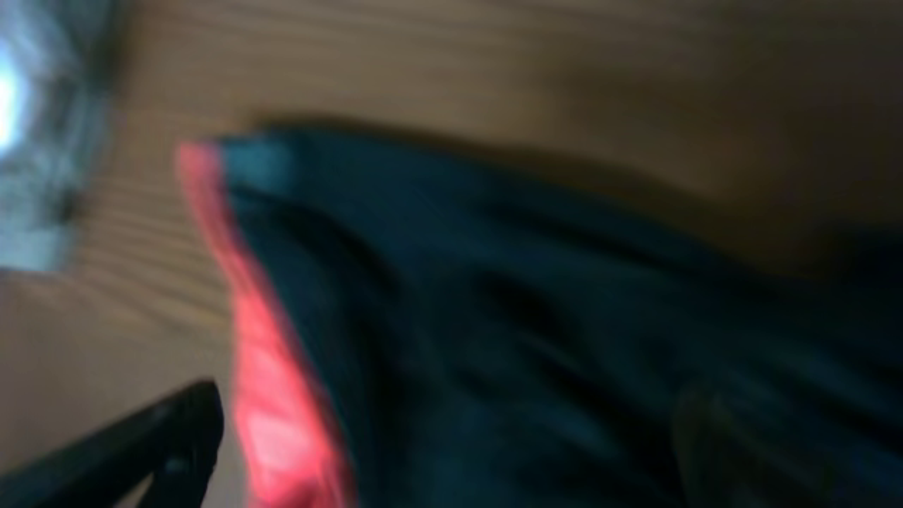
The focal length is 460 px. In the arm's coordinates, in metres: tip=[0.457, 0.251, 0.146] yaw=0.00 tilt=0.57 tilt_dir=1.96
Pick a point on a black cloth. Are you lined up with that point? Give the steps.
Black cloth: pixel (515, 319)
Spot straight below the gripper: (516, 344)
Error right in the image ≈ 0.000 m
Error up in the image ≈ 0.013 m
Image right, in the arm's axes = (cos(yaw), sin(yaw)) = (cos(0.00), sin(0.00)) = (1.000, 0.000)
Image up, in the arm's axes = (-sin(yaw), cos(yaw)) = (0.000, 1.000)
Move = error right · image right + error up · image up = 0.000 · (1.000, 0.000) + 0.013 · (0.000, 1.000) = (0.000, 0.013) m
New position = tip + move = (0.457, 0.251) + (0.000, 0.013) = (0.457, 0.264) m
Length of the move = √(0.000² + 0.013²) = 0.013 m
Lined up (within 0.02 m)? 0.013 < 0.02, so yes
